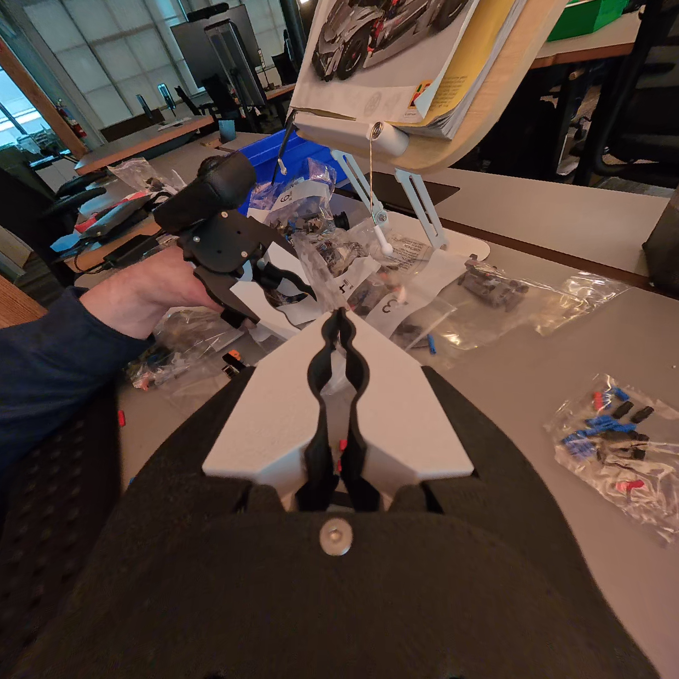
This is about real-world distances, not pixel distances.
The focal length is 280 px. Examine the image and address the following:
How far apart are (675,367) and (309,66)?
1.491ft

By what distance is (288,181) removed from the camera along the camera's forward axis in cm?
59.3

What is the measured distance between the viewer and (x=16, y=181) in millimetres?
1640

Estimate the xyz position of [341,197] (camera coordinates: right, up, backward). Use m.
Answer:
(0.004, 0.301, -0.605)

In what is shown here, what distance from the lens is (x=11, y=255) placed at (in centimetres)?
350.8

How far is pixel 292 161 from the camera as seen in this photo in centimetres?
58.3

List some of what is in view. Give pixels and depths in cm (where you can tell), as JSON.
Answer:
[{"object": "white stand", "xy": [422, 205]}, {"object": "instruction book", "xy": [386, 62], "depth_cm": 23.3}, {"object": "blue bin", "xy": [294, 154], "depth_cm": 57.6}]

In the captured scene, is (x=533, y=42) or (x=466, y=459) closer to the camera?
(x=466, y=459)

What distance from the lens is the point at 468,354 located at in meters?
0.273

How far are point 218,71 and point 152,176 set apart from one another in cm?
532.1

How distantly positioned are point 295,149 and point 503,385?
22.81 inches

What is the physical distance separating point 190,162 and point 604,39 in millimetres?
1691

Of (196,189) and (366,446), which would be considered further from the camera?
(196,189)

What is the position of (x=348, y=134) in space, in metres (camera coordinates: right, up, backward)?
(0.008, 0.181, -0.252)

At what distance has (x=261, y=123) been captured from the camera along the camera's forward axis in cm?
426.9

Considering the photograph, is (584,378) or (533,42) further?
(584,378)

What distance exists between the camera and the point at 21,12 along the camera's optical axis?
4627 mm

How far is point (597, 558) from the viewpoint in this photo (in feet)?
0.533
